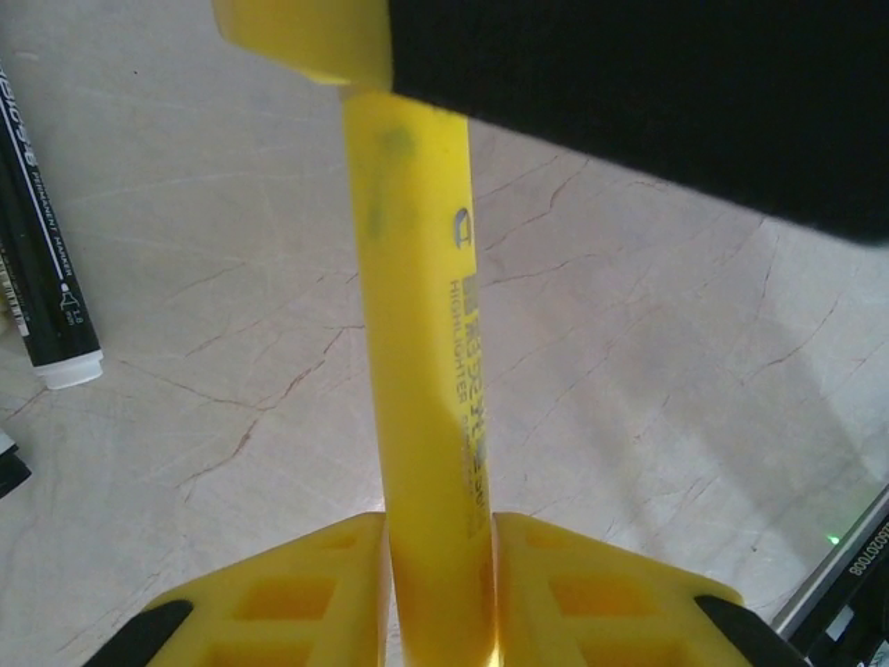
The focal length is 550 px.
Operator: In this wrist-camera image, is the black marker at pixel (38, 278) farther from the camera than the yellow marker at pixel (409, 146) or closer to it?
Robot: farther
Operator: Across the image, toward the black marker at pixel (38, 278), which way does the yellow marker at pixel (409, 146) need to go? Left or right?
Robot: left
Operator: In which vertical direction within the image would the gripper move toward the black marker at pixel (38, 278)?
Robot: up
